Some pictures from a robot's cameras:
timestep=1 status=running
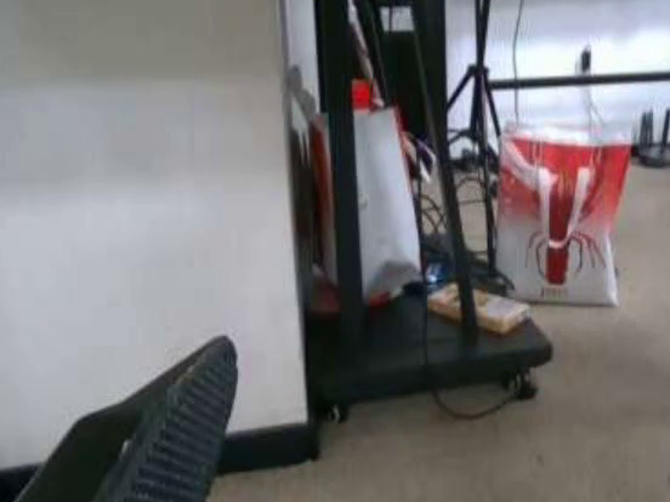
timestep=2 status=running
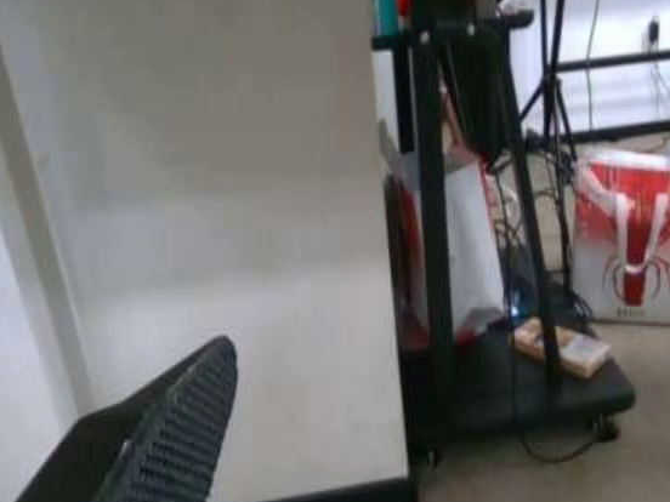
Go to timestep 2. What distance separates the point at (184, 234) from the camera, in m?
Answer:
0.85 meters
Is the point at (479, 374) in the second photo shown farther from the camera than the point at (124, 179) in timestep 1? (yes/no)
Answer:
Yes
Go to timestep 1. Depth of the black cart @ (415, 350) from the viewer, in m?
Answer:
0.99 meters
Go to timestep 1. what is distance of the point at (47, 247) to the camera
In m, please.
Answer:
0.82 meters
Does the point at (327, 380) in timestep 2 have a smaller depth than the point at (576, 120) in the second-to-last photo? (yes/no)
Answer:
Yes
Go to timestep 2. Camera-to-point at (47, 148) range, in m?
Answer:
0.83 meters
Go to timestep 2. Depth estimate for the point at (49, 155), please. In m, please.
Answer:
0.83 meters
